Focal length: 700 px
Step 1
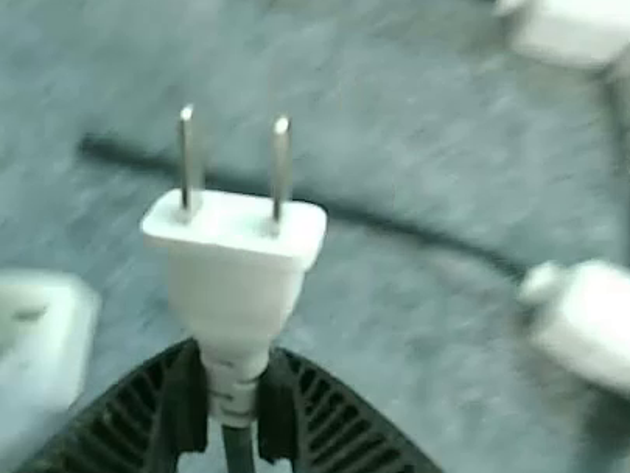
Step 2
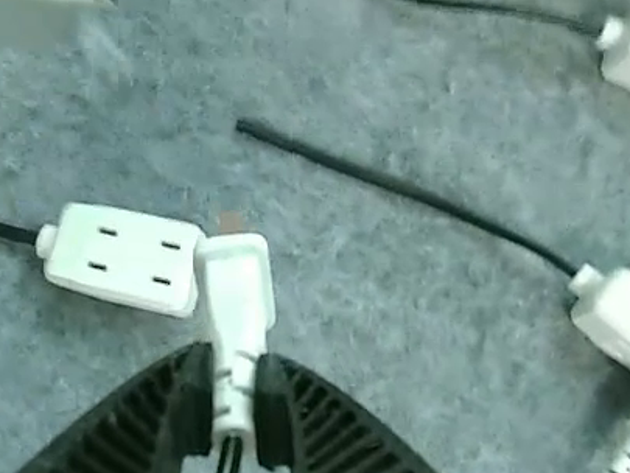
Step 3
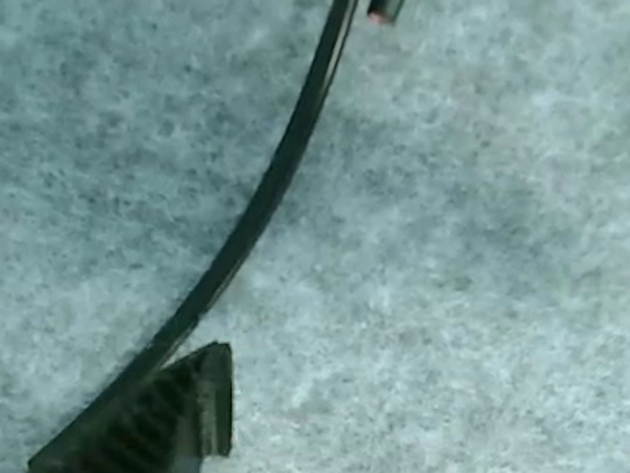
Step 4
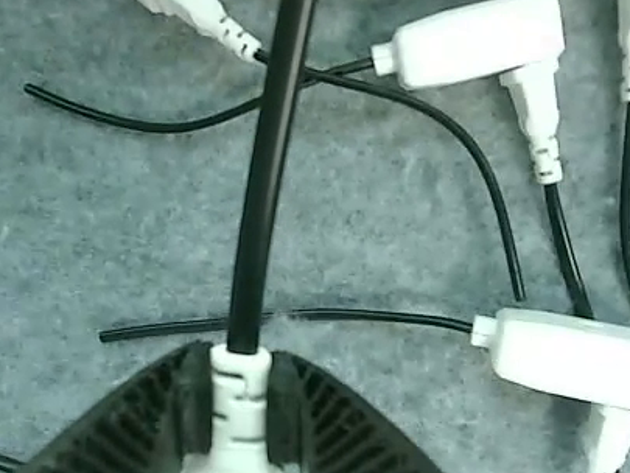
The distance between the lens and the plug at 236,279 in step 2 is 13.1 cm.
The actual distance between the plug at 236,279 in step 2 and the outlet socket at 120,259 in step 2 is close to 10.5 cm.
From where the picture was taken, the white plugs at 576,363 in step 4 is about 21.1 cm away.
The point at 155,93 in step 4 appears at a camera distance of 24.6 cm.
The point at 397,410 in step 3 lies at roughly 14.2 cm from the camera.
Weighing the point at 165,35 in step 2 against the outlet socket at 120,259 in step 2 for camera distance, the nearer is the outlet socket at 120,259 in step 2.
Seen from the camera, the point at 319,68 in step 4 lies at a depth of 22.6 cm.
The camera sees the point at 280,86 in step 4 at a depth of 11.3 cm.
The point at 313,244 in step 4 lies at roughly 24.3 cm from the camera.
